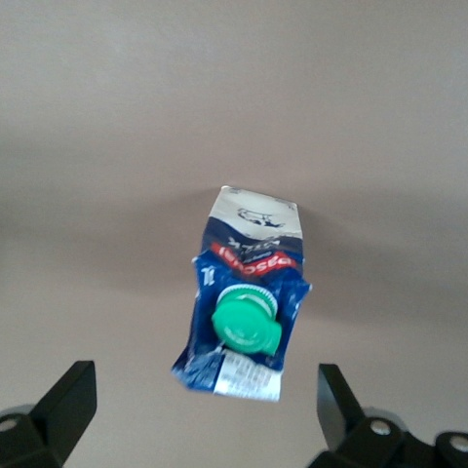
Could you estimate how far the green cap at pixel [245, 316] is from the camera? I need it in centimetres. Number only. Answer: 18.8
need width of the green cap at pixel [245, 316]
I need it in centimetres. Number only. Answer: 3.2
